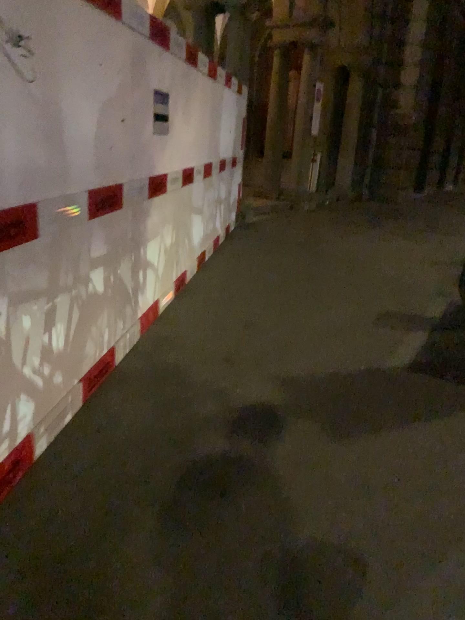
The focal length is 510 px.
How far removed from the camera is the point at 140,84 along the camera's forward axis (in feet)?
10.3

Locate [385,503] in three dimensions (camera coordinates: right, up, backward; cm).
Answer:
(65, -85, -217)

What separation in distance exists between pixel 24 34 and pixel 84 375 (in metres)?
1.99

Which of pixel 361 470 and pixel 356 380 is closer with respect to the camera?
pixel 361 470

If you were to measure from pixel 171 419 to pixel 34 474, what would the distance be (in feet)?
2.41

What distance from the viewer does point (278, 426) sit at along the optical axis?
8.83 ft

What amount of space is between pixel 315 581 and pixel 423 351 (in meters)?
2.44

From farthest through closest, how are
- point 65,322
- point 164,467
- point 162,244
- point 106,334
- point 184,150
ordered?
point 184,150 > point 162,244 > point 106,334 > point 65,322 > point 164,467

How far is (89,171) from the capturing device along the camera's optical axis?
8.02ft

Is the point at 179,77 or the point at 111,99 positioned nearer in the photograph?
the point at 111,99

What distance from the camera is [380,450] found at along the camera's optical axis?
255 cm

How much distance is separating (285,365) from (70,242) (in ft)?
5.51

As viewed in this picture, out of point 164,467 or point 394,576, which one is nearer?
point 394,576

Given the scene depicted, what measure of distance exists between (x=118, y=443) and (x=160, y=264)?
200 centimetres

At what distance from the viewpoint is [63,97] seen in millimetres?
1275

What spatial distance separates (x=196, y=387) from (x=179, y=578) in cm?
137

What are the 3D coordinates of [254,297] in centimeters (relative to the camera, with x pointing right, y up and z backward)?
(21, 5, -470)

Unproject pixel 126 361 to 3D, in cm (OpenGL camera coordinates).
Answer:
(-68, -37, -331)

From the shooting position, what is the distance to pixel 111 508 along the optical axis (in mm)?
2031

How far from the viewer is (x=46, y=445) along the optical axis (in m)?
2.39

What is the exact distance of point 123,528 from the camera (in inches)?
76.3

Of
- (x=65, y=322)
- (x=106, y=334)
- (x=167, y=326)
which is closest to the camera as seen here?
(x=65, y=322)

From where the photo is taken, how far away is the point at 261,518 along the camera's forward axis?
2.04 m
